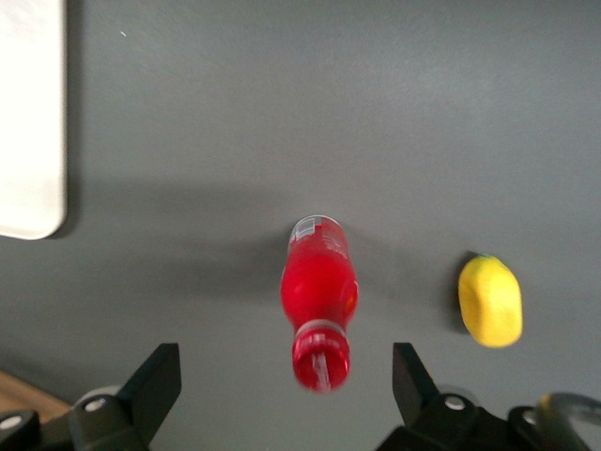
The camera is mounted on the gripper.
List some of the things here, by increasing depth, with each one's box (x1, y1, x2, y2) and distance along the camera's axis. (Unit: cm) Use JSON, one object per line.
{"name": "red bottle", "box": [281, 215, 358, 393], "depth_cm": 20.4}
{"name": "white tray", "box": [0, 0, 66, 240], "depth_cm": 28.6}
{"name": "yellow lemon", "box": [458, 255, 522, 348], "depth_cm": 31.0}

